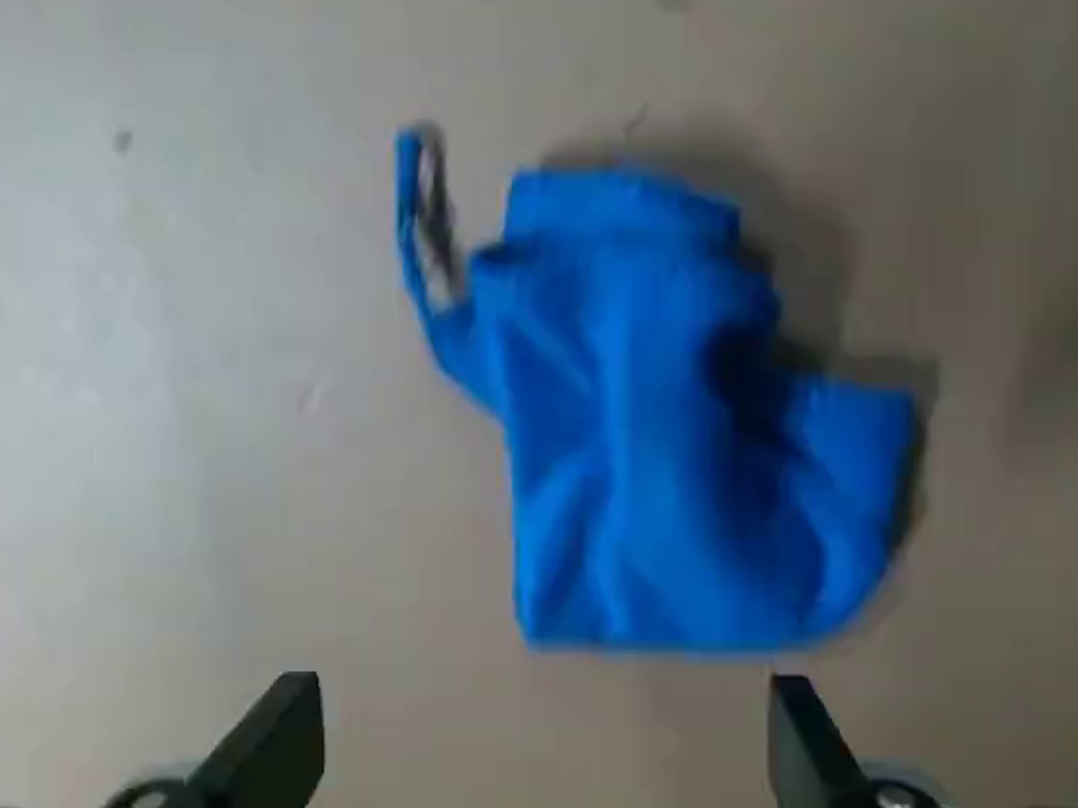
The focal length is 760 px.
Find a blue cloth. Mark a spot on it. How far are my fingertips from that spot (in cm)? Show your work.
Where the fingertips would meet: at (550, 681), depth ≈ 15.6 cm
Blue cloth: at (704, 492), depth ≈ 18.5 cm
Forward = object depth − fingertip depth = 18.5 − 15.6 = 2.9 cm
Right of the fingertips ≈ 3.6 cm
Down from the fingertips ≈ -3.6 cm
Total distance = √(forward² + right² + down²) = √(2.9² + 3.6² + (-3.6)²) = 5.9 cm
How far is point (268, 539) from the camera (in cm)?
24.2
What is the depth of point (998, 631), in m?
0.242
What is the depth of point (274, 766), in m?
0.117
